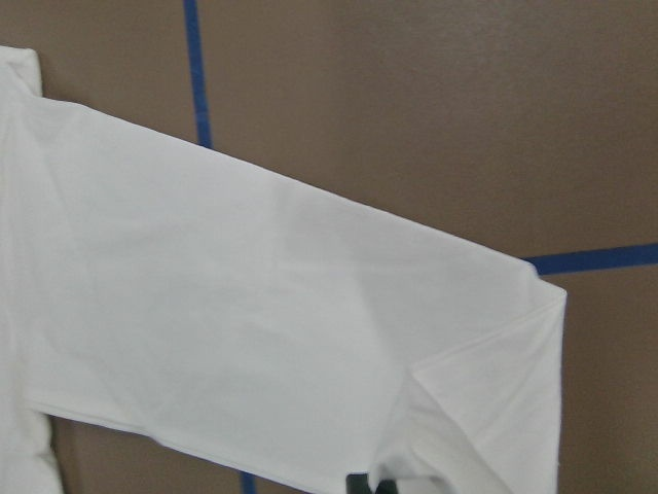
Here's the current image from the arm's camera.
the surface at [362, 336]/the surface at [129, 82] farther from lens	The surface at [129, 82]
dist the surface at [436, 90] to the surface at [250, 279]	16 cm
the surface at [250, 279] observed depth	31 cm
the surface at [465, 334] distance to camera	26 cm
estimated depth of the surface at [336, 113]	29 cm
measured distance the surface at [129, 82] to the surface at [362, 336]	25 cm
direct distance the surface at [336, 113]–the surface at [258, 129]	6 cm
